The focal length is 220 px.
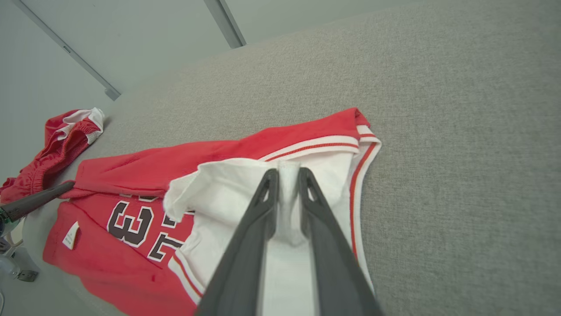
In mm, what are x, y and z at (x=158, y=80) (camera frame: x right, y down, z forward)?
(-267, -166, 468)

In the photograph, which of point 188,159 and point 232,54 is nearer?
point 188,159

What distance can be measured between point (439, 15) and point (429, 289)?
0.923 feet

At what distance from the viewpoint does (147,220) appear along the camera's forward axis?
21.9 cm

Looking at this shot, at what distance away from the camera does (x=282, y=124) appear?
0.212m

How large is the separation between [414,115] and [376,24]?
171 millimetres

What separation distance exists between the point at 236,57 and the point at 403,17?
25.0 centimetres

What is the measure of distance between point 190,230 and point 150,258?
0.053 metres

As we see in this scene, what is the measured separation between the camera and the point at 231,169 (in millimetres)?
133

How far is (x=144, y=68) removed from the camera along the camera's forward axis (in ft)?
3.244

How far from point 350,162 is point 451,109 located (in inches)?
3.59

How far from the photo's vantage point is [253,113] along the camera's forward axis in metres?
0.241

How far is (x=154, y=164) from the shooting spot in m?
0.240

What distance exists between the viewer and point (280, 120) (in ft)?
0.709

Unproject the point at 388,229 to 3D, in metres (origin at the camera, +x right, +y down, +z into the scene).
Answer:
(0.067, 0.045, 0.134)

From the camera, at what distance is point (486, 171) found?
0.129 meters

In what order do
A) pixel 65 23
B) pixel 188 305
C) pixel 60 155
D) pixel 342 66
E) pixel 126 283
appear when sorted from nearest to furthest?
pixel 188 305 < pixel 126 283 < pixel 342 66 < pixel 60 155 < pixel 65 23

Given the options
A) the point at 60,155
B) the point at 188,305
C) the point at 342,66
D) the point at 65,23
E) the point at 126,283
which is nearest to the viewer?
the point at 188,305

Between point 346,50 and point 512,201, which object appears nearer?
point 512,201

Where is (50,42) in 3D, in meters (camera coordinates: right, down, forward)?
(-1.105, -0.547, 0.967)

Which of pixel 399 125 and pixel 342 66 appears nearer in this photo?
pixel 399 125

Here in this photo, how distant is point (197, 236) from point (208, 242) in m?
0.013

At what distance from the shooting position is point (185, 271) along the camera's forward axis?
15.8 centimetres
